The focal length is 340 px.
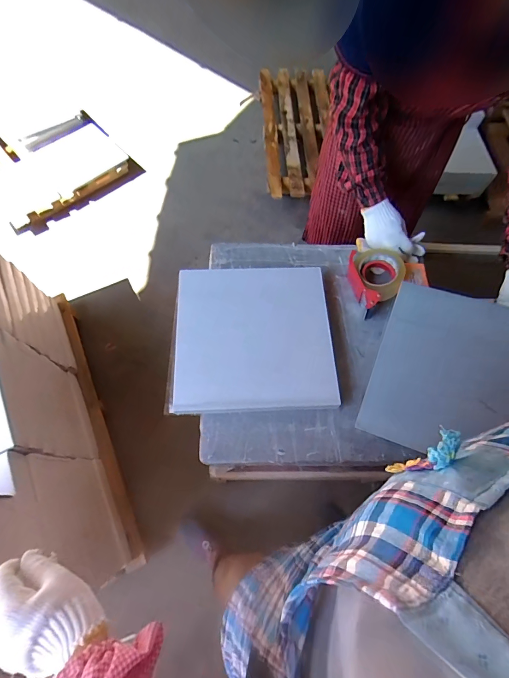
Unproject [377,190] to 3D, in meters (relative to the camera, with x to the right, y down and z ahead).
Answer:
(0.278, -0.336, 0.781)

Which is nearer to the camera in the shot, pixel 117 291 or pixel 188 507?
pixel 188 507

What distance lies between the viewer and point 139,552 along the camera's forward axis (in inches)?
40.64

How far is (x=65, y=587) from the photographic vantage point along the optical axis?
0.36 m

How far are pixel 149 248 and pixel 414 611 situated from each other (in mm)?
1870

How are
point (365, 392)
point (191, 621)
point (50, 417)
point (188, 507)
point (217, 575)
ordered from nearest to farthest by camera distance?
point (365, 392), point (217, 575), point (50, 417), point (191, 621), point (188, 507)

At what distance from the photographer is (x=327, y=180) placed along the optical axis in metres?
1.00

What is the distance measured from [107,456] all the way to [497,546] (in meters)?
1.18

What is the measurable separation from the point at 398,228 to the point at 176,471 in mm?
1035

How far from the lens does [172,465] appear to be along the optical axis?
1.22 m

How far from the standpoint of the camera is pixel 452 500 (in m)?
0.18

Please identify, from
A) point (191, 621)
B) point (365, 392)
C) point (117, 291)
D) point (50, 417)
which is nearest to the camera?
point (365, 392)

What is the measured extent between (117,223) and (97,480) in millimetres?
1271

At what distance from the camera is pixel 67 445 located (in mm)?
938

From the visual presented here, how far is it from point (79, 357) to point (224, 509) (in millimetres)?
762

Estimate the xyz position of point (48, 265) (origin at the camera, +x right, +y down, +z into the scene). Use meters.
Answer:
(-1.082, -0.383, 1.807)

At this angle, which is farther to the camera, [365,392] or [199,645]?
[199,645]

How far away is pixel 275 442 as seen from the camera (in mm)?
642

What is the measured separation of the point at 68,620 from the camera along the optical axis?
33.7cm

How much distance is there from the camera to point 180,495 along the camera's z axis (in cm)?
118.7

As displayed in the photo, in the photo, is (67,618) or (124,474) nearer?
(67,618)

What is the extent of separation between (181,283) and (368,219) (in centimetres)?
45.4

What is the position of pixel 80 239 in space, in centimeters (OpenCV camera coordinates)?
(-89.9, -51.7, 178.4)
